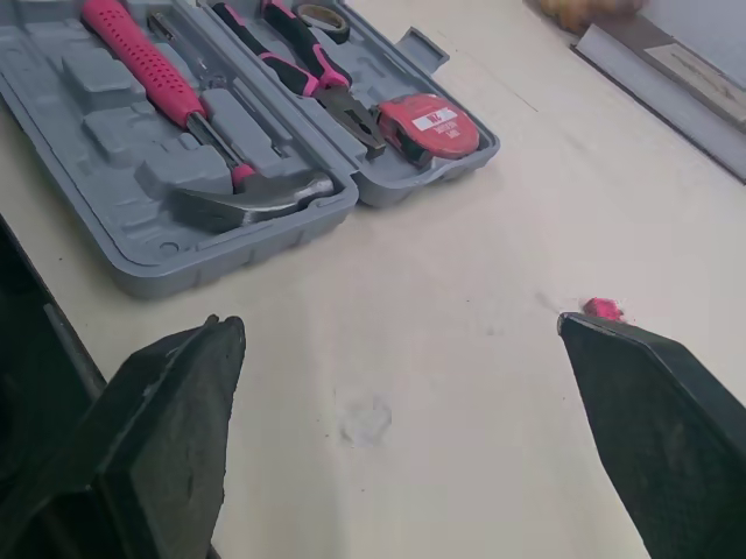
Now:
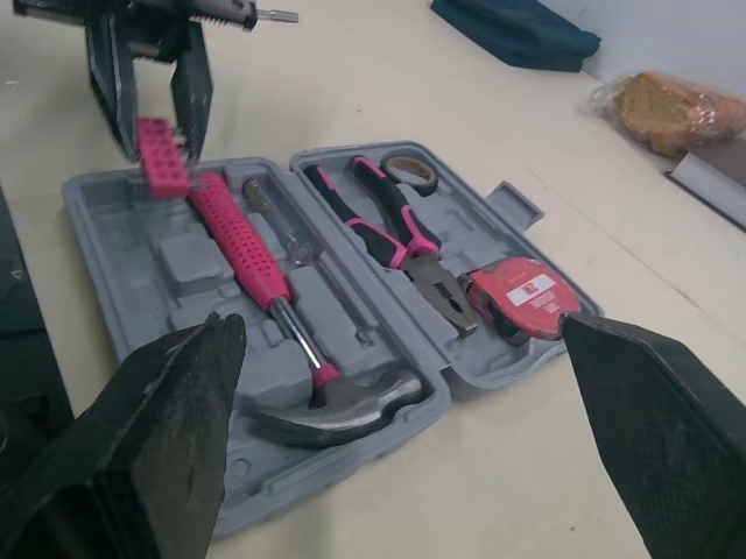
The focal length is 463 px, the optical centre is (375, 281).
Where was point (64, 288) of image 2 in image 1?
out of view
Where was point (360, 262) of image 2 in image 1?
[273, 88]
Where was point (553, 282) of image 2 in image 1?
[454, 114]
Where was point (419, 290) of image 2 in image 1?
[331, 115]
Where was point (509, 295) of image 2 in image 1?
[415, 122]
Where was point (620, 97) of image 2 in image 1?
out of view
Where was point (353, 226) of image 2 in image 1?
[265, 59]
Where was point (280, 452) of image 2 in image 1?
[205, 233]
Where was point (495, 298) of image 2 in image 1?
[402, 124]
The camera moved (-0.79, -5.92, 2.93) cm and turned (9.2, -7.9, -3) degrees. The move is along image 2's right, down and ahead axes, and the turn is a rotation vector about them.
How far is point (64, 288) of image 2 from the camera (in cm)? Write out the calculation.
Same point in image 1: out of view, so can't triangulate
Depth by eye ≈ 21.2 cm
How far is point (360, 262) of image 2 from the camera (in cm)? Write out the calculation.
Same point in image 1: (273, 88)
Lens distortion: small
Without the rotation = (273, 88) rotated by (-9.2, 7.9, 3) degrees = (350, 170)
Parallax in y = 170 - 262 = -92 px
Pixels from centre = 170 - 281 = -111 px
Depth = (focal length · move down - pixels from centre · move ahead) / parallax = (463 · (-5.92) - (-111) · 2.93) / (-92) = (-2740.96 - (-325.23)) / (-92) = -2415.73 / (-92) = 26.3 cm
